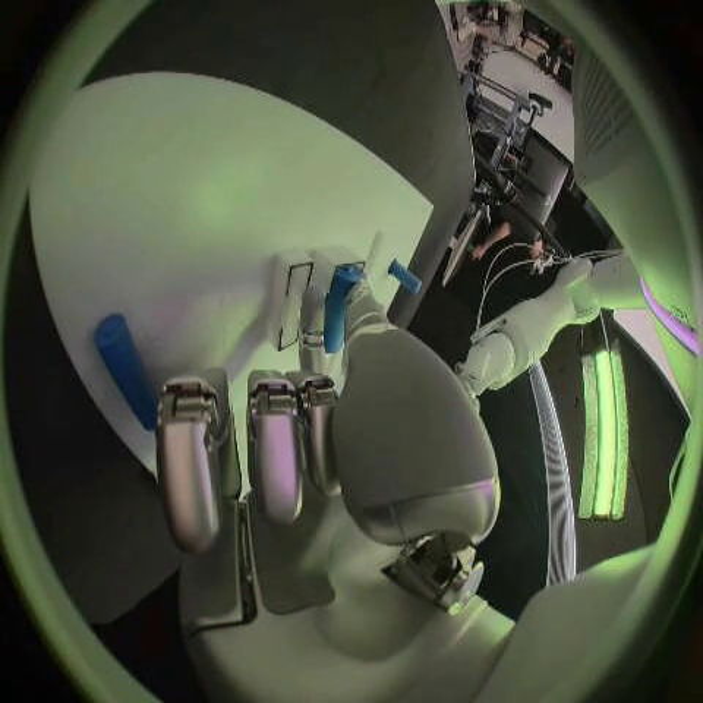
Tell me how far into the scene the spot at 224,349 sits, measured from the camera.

0.111 m

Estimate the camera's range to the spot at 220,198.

0.065 m

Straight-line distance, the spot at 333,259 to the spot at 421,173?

0.163 m

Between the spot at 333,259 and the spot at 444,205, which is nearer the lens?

The spot at 333,259

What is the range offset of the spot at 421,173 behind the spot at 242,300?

0.082 m

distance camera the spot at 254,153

0.065 m

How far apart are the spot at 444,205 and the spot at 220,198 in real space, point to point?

0.399 m

